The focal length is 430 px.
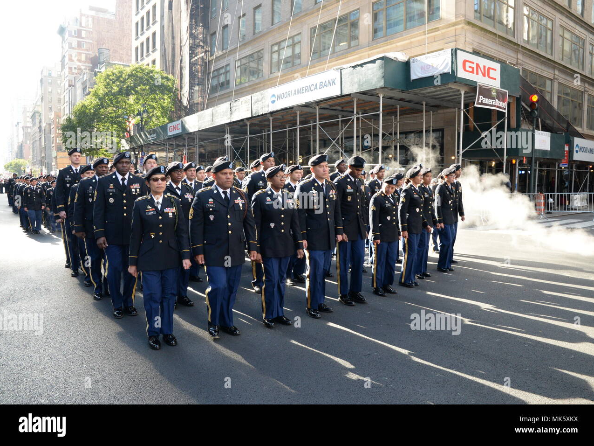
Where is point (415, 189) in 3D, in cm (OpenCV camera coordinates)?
(225, -63, 818)

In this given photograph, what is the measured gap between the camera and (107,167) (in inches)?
275

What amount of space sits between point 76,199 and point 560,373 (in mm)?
6913

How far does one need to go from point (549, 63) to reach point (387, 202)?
88.6ft

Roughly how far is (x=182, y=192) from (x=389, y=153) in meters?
17.6

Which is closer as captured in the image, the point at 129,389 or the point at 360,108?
the point at 129,389

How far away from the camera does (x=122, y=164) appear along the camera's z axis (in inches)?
251

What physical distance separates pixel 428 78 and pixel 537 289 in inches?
368

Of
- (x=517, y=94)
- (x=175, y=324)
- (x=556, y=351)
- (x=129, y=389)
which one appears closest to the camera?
(x=129, y=389)

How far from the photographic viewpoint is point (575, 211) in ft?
67.9

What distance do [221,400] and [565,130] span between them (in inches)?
993

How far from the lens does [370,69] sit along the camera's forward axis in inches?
583

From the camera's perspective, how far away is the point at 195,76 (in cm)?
4046

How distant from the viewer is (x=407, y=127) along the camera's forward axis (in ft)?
75.9

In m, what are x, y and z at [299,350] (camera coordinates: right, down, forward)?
(0.03, 1.41, 4.81)

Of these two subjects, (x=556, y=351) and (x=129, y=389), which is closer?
(x=129, y=389)

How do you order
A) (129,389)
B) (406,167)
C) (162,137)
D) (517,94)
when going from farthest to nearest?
(162,137) → (406,167) → (517,94) → (129,389)

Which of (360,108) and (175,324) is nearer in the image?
(175,324)

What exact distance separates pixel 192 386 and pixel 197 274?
4863mm

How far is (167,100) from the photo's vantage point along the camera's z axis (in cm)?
3737

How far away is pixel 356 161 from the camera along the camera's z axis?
6.70 meters

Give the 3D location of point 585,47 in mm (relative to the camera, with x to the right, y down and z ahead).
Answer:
(21996, -13357, 32844)
